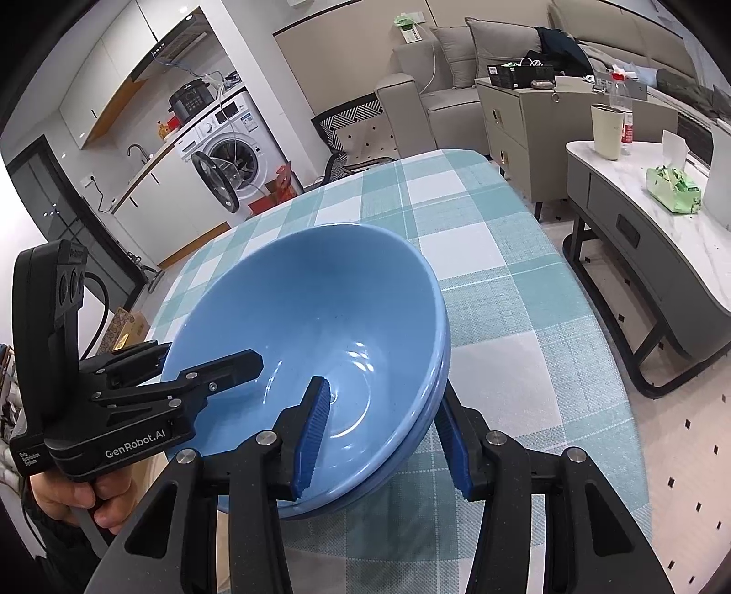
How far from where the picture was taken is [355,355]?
0.186 meters

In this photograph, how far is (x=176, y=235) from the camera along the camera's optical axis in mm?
1872

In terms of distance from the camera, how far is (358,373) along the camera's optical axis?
0.592 feet

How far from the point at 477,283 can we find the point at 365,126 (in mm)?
2005

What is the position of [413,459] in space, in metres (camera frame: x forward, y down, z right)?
(0.168, 0.095, 0.023)

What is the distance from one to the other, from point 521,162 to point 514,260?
2.382 ft

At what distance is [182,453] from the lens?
0.063 metres

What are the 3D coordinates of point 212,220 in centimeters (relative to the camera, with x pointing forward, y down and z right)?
(179.1, -74.0, -128.5)

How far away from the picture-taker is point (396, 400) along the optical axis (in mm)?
146

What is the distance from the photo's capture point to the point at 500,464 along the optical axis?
0.064 metres

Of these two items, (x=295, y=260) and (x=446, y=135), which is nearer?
(x=295, y=260)

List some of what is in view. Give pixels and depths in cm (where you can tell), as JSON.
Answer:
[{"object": "bowl", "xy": [311, 311], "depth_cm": 19.9}, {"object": "washing machine", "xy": [229, 151], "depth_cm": 129.9}, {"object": "marble side table", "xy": [640, 220]}]

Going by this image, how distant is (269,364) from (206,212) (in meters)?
2.138

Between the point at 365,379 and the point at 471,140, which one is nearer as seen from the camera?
the point at 365,379

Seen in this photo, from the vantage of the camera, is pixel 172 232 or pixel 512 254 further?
pixel 172 232

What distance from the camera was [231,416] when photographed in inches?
6.40

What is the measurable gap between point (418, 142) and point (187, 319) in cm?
134.9

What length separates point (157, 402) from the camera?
0.093 meters
